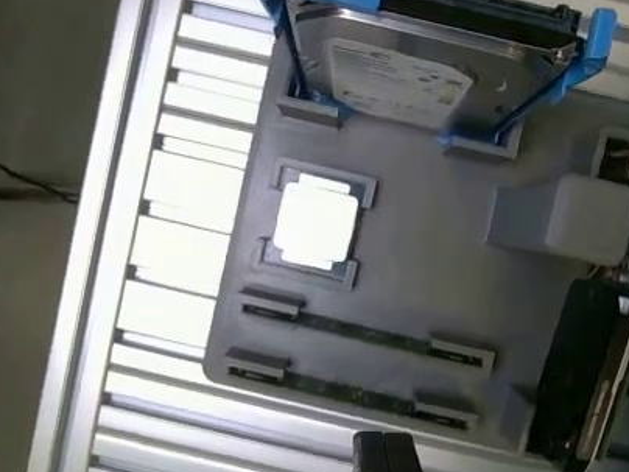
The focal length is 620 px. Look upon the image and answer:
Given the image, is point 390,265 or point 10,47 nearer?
point 390,265

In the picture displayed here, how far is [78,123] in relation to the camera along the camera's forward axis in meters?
1.23

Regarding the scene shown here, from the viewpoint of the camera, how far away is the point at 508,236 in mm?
297

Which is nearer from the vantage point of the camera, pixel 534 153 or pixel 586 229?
pixel 586 229

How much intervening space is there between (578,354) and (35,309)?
1.21 meters

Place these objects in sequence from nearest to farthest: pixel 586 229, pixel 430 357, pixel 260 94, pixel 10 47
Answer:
pixel 586 229, pixel 430 357, pixel 260 94, pixel 10 47

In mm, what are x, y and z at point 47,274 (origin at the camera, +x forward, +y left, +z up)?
(1271, 547, -81)

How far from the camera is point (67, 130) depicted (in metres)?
1.23

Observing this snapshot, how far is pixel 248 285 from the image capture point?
35.7 cm

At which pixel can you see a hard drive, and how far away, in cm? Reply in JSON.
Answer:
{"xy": [424, 61], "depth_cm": 23.1}

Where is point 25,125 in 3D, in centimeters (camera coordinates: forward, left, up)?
(123.8, 57.1, 21.8)

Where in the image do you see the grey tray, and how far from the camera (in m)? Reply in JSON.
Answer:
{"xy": [447, 278], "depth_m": 0.350}

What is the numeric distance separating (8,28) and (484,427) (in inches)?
48.97

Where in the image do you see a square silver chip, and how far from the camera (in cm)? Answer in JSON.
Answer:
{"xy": [313, 223], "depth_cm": 34.0}

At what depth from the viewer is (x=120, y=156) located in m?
0.38

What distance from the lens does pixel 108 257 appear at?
0.37 m

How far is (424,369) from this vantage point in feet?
1.15

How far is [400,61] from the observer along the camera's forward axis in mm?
238

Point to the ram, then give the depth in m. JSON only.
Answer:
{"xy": [366, 335], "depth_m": 0.353}

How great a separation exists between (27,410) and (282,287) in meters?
1.14

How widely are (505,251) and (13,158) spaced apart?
1153 millimetres
